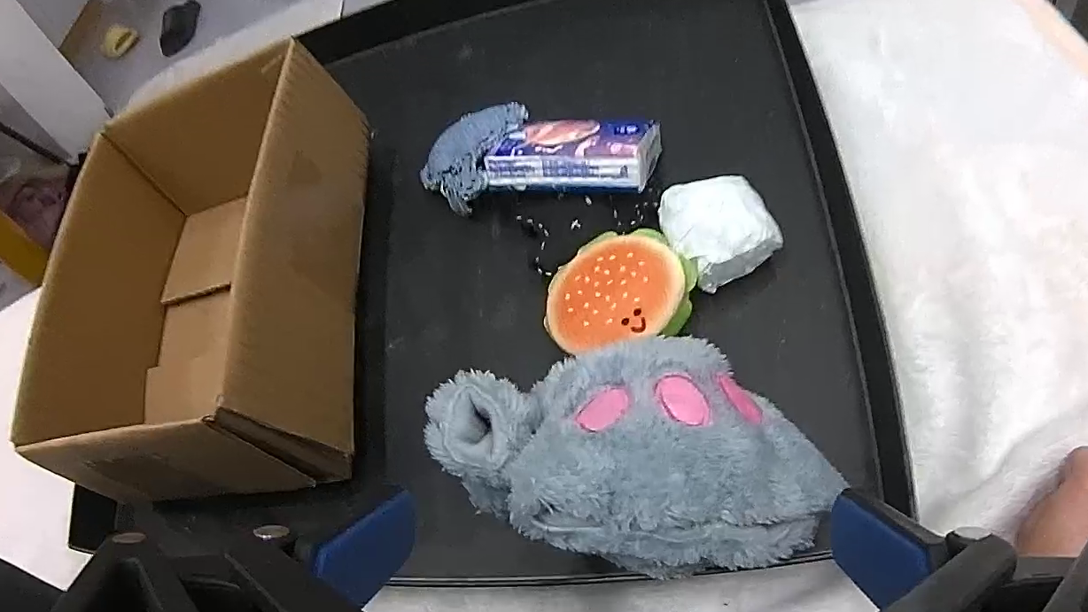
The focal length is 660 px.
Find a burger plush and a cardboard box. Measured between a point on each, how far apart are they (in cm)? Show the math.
Burger plush: pixel (617, 296), depth ~ 24.6 cm
Cardboard box: pixel (187, 291), depth ~ 30.7 cm
Offset in the image plane ~ 23.8 cm
Depth offset = 30.7 - 24.6 = 6.1 cm
Total distance = sqrt(offset in the image plane**2 + depth offset**2) = sqrt(23.8**2 + 6.1**2) = 24.6 cm
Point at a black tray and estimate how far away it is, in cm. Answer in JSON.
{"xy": [816, 123], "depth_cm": 27.2}
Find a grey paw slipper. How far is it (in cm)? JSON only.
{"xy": [648, 460], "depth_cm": 17.8}
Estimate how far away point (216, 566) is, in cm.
7.7
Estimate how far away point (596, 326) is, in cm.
24.3
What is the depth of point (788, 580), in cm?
21.8
